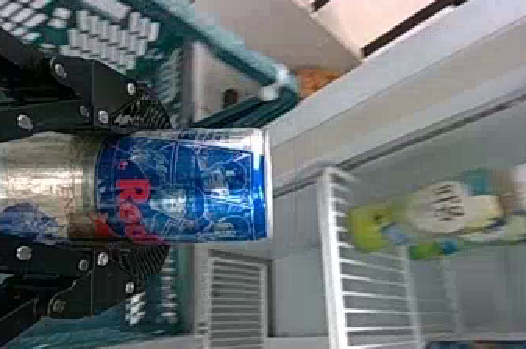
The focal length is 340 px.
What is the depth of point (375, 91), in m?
0.289
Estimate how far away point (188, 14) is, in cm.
21.5
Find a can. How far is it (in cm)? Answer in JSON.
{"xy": [149, 187], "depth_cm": 13.9}
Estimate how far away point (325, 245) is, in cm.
35.1
